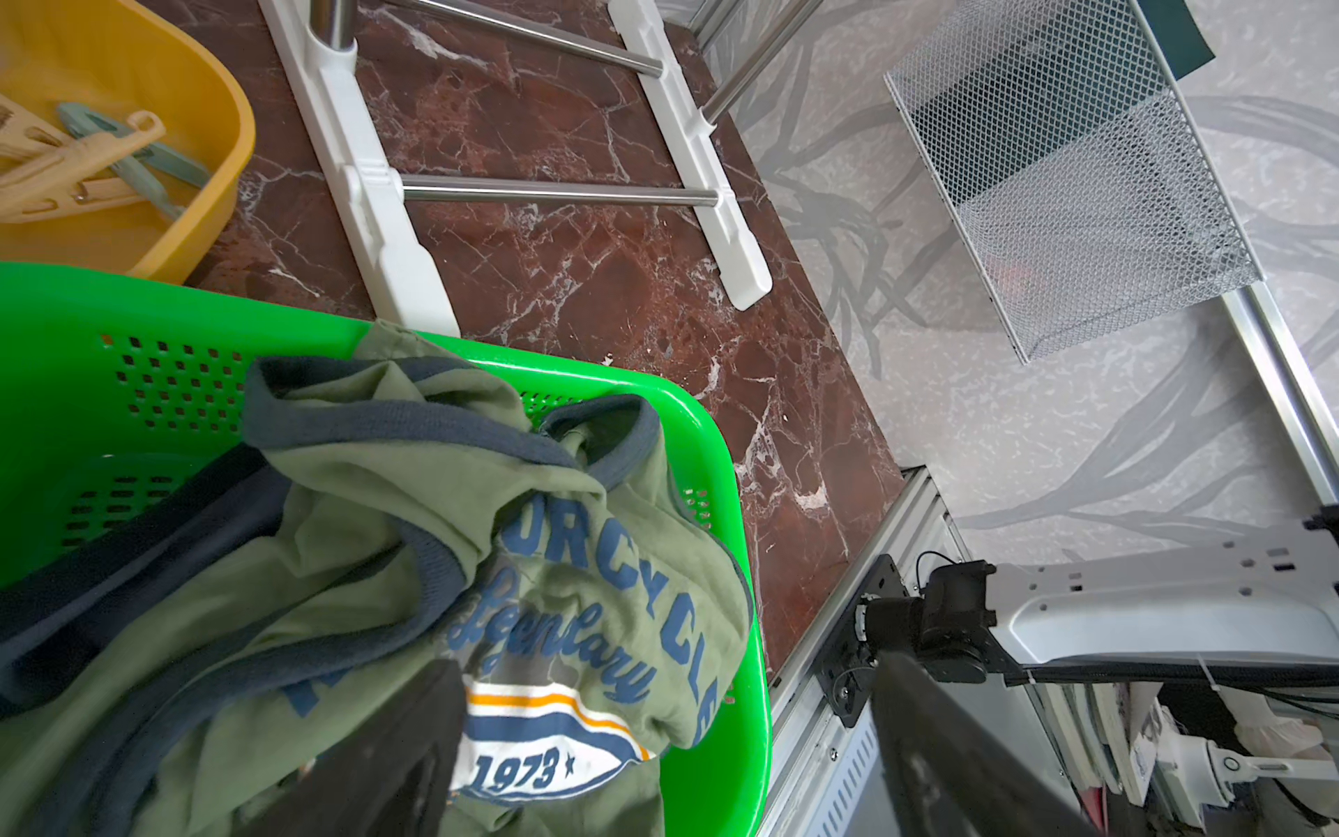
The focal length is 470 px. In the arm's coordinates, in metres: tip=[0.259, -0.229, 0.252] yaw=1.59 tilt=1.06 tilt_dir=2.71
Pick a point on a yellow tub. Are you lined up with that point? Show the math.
Yellow tub: at (174, 79)
Going straight down, the gripper lands at: (500, 669)
Offset right in the picture ≈ -0.173 m
Offset up in the picture ≈ 0.256 m
Picture right, in the arm's axes = (cos(yaw), sin(yaw)) = (cos(1.59), sin(1.59)) = (-0.019, 1.000)
Picture up, in the arm's axes = (-sin(yaw), cos(yaw)) = (-1.000, -0.019)
Move = offset right × picture right + offset up × picture up = -0.173 × (-0.019, 1.000) + 0.256 × (-1.000, -0.019) = (-0.253, -0.178) m
Goal = tip + move = (0.259, -0.229) + (-0.253, -0.178) = (0.006, -0.407) m
Length of the move = √((-0.253)² + (-0.178)²) = 0.309 m
Lined up (within 0.02 m)? 0.309 ≥ 0.02, so no
